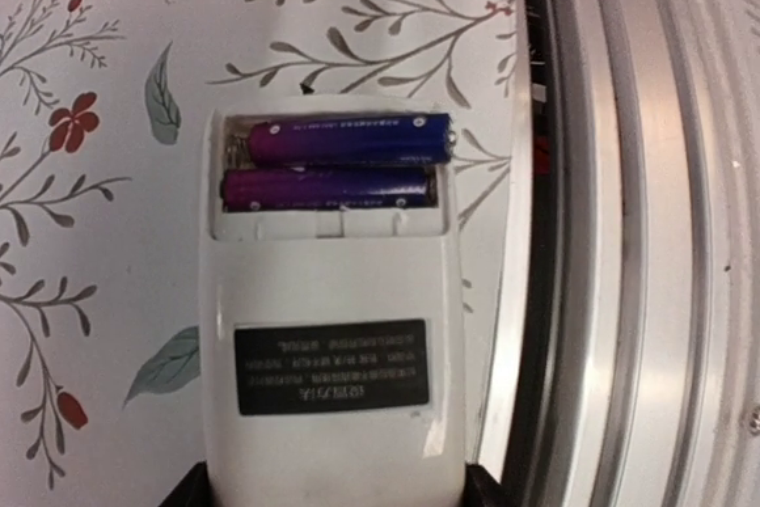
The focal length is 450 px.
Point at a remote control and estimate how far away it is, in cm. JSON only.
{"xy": [336, 448], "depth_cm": 8.1}
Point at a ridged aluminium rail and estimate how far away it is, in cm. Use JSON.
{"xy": [616, 279], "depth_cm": 10.5}
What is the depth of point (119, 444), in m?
0.10
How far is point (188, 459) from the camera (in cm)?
9.7
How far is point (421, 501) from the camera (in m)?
0.08
